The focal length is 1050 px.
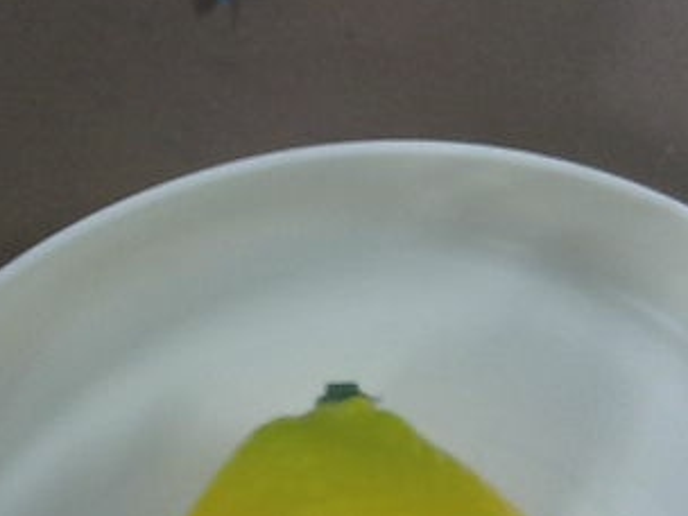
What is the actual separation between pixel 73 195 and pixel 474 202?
0.200 feet

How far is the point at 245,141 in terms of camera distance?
0.16 m

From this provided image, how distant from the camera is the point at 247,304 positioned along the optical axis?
0.519 ft

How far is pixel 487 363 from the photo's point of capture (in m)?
0.16

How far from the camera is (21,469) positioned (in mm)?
154

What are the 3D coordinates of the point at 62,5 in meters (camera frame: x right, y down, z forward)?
(-0.044, -0.039, 0.159)

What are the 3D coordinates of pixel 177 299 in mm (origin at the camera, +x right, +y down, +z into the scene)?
(-24, 6, 154)

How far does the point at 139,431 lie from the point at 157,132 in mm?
45

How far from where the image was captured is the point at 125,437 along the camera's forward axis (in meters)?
0.16

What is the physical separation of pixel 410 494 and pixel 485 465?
2.6cm

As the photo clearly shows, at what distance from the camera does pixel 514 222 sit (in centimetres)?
15.7

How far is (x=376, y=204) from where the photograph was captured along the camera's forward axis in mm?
154

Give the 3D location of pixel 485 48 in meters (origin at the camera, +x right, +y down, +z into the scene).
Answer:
(0.023, -0.034, 0.169)

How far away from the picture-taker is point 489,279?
0.530 feet

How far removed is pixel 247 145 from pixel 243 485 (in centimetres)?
5.2

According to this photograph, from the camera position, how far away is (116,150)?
0.530ft
